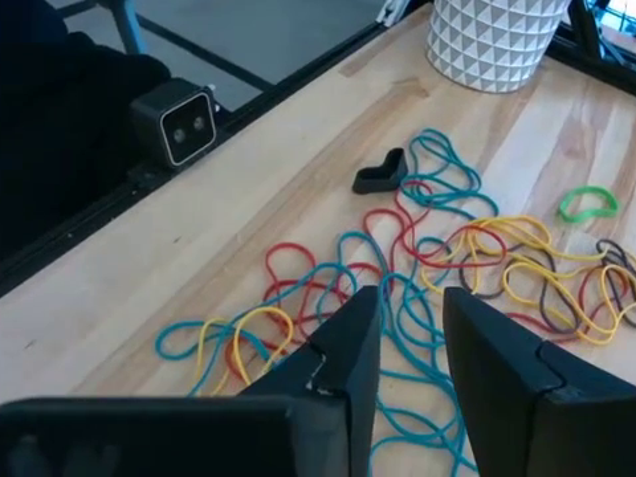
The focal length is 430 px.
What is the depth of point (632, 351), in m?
0.294
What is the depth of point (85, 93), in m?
0.534
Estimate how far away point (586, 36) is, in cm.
52.2
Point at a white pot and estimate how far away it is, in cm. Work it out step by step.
Position in the image: (490, 35)
Edges: (428, 46), (546, 46)
Span in pixels = 546 - 428 = 118 px
Real span ≈ 12.1 cm
Depth = focal length × real span / span in pixels = 430 × 12.1 / 118 = 44.1 cm
